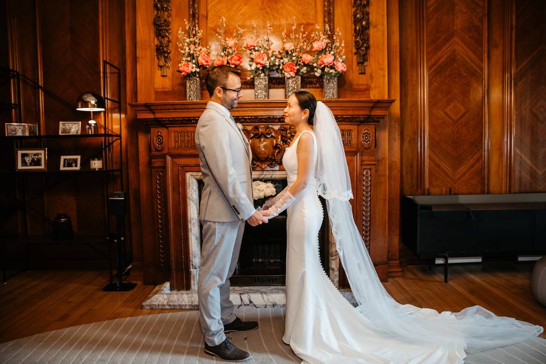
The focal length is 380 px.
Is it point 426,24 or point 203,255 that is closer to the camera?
point 203,255

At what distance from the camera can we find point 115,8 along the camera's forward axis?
4.48 meters

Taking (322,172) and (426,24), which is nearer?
(322,172)

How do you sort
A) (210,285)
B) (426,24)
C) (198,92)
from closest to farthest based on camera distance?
(210,285)
(198,92)
(426,24)

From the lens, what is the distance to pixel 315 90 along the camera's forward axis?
13.3ft

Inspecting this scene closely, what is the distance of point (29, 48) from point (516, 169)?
6288 millimetres

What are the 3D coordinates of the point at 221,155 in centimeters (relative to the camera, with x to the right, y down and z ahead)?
(-34, -17, 247)

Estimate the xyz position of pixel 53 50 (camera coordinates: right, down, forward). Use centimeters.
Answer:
(-270, -162, 463)

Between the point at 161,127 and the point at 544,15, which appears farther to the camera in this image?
the point at 544,15

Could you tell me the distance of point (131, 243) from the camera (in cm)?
475

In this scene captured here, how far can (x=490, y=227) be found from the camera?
4.17 metres

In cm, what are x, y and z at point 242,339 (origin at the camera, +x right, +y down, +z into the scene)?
(-24, 122, 291)

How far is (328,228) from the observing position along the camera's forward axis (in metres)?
3.97

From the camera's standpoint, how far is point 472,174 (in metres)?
4.75

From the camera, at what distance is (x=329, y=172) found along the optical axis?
9.06 feet

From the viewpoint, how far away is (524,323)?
2994 mm

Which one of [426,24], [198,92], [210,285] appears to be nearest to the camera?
[210,285]

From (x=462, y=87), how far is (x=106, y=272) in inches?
194

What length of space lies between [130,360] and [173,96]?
261 cm

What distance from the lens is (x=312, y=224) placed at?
9.05ft

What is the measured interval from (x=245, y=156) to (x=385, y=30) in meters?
2.35

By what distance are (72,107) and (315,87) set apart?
2997 millimetres

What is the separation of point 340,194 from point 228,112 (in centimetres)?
100
